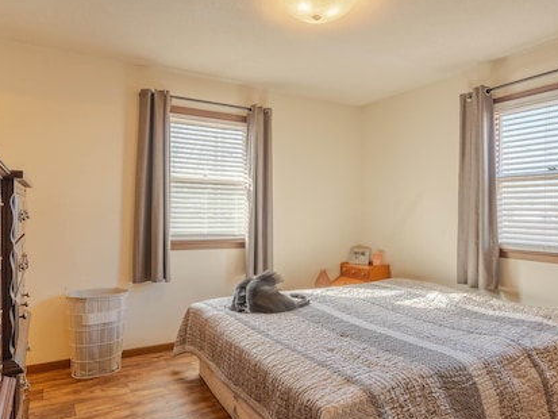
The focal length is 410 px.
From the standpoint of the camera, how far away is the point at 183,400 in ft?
8.70

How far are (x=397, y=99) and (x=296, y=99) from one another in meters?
1.06

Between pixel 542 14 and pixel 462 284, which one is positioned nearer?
pixel 542 14

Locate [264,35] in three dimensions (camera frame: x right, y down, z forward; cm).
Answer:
(-10, -122, 299)

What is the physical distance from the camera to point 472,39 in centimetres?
297

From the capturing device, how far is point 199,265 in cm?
385

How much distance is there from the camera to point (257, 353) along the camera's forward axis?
1992 millimetres

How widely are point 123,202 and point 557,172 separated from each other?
342 centimetres

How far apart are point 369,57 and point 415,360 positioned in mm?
2478

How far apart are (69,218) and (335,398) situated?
272 cm

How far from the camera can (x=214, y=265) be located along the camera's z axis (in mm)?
3917

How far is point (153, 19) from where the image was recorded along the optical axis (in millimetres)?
2783

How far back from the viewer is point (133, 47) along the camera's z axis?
10.7 feet

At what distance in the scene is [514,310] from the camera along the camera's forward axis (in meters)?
2.60

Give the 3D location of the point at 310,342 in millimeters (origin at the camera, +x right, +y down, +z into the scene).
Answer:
(160, 681, 2037)

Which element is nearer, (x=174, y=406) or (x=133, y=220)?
(x=174, y=406)

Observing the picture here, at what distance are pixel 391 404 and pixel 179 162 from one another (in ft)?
9.63

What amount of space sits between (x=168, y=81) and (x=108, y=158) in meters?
0.86

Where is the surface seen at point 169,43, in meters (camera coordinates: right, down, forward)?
(-0.81, -1.22, 3.16)

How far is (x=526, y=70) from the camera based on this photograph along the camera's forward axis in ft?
10.3

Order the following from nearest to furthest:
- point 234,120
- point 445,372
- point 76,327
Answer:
point 445,372
point 76,327
point 234,120

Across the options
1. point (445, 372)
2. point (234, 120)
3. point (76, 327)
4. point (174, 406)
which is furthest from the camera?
point (234, 120)

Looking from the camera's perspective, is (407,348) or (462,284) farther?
(462,284)
